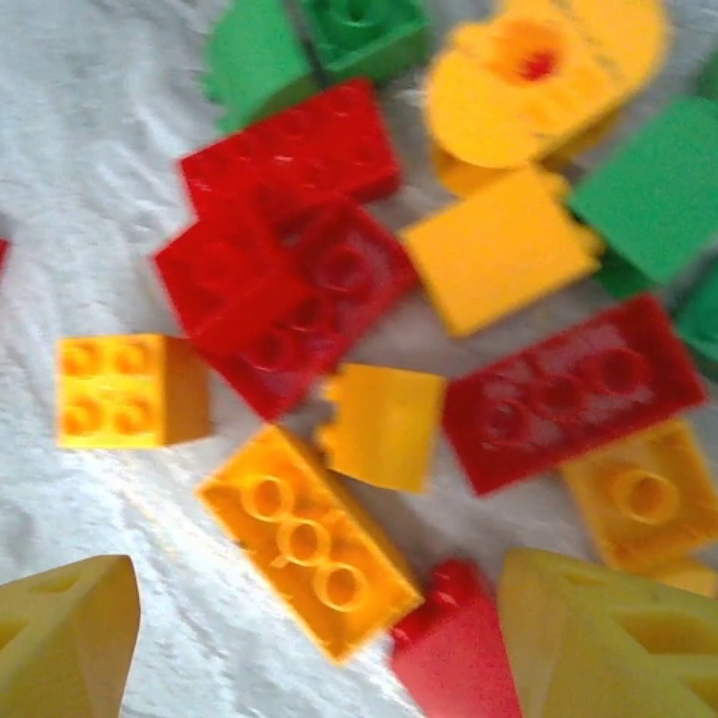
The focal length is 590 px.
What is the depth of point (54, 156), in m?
0.21
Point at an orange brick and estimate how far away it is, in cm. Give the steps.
Location: (308, 539)
Opposite edges: (241, 452), (383, 630)
Size in pixels = sqrt((383 - 241)^2 + (630 - 452)^2) = 228 px
Actual size: about 6.2 cm
Depth = focal length * actual size / size in pixels = 590 * 6.2 / 228 = 16.0 cm
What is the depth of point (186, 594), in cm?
19.5
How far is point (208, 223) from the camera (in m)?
0.16
